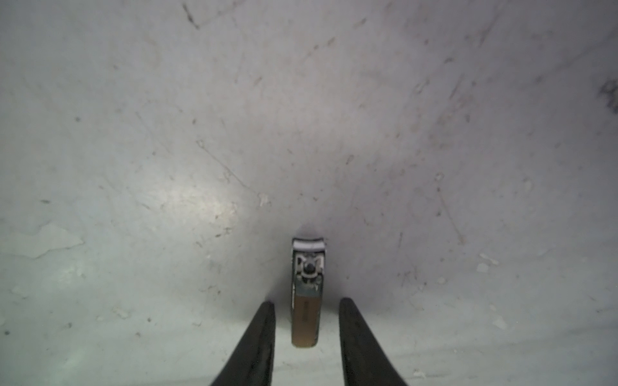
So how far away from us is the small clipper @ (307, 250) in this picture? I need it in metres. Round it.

Somewhere near 0.08 m.

